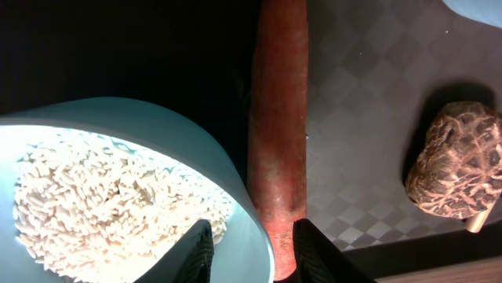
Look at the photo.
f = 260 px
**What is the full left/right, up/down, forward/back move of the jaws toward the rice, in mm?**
The fingertips need to go 59 mm left, 2 mm up and 15 mm forward.

